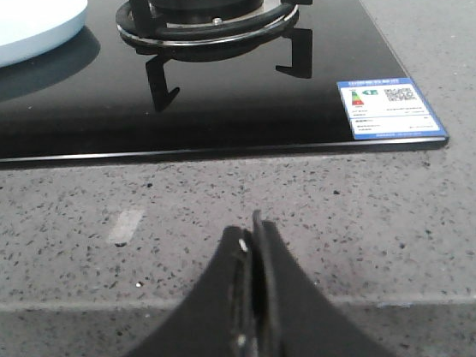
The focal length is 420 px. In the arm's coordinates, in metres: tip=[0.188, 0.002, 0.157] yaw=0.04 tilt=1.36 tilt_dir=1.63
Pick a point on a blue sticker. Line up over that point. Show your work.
Blue sticker: at (389, 107)
Where the gripper would land: (268, 349)
Gap right in the picture ≈ 0.077 m
Gap up in the picture ≈ 0.134 m
Picture right, in the arm's axes = (cos(yaw), sin(yaw)) = (cos(0.04), sin(0.04)) = (0.999, 0.040)
Picture up, in the arm's axes = (-sin(yaw), cos(yaw)) = (-0.040, 0.999)
Move = gap right × picture right + gap up × picture up = 0.077 × (0.999, 0.040) + 0.134 × (-0.040, 0.999) = (0.072, 0.137) m
Goal = tip + move = (0.188, 0.002) + (0.072, 0.137) = (0.260, 0.139) m
Distance to move = √(0.072² + 0.137²) = 0.155 m
Lined up before the move (within 0.02 m)? 0.155 ≥ 0.02, so no
